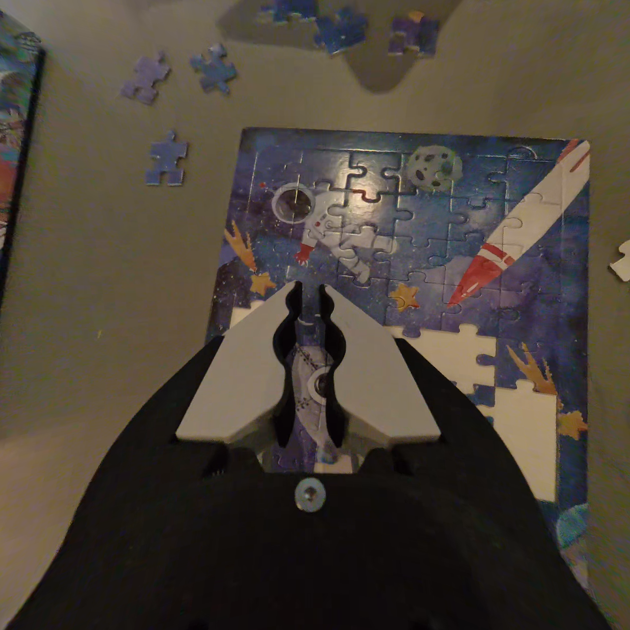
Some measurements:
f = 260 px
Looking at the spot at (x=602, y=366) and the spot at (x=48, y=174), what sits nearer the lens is the spot at (x=602, y=366).
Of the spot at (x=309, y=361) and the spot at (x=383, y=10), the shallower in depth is the spot at (x=309, y=361).
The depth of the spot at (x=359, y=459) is 145 millimetres.
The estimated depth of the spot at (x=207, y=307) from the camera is 166 millimetres.
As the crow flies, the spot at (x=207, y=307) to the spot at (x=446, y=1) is 258 millimetres.
